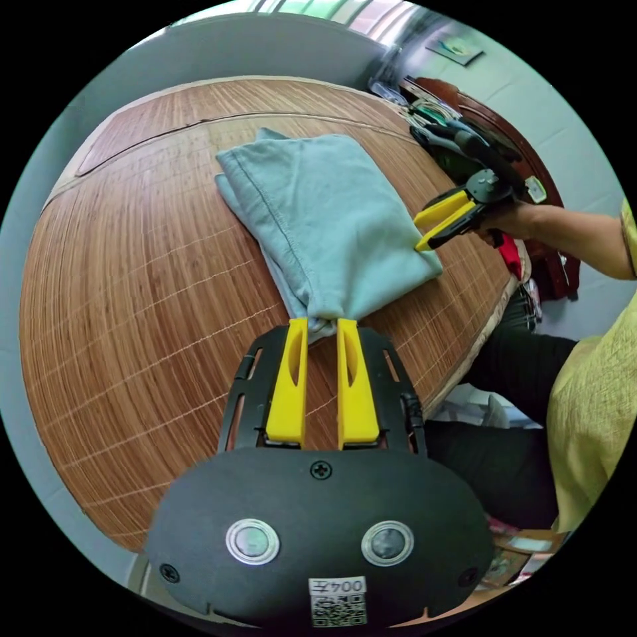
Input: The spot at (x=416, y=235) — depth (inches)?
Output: 10.6 in.
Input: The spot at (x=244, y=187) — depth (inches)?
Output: 6.8 in.
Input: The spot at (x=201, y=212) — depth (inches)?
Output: 8.2 in.
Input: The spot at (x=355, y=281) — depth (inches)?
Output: 8.4 in.
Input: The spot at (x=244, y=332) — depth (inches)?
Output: 8.0 in.
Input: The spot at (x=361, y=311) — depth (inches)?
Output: 8.5 in.
